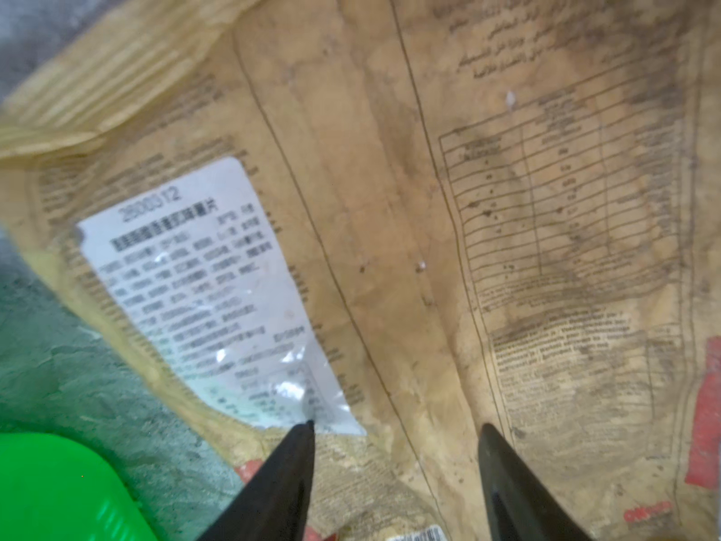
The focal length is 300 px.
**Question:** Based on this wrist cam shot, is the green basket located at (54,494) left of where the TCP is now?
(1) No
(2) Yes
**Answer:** (2)

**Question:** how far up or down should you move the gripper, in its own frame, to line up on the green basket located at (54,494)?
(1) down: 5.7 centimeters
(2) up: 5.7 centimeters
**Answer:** (1)

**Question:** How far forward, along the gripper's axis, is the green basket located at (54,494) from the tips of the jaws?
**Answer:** 1.4 centimeters

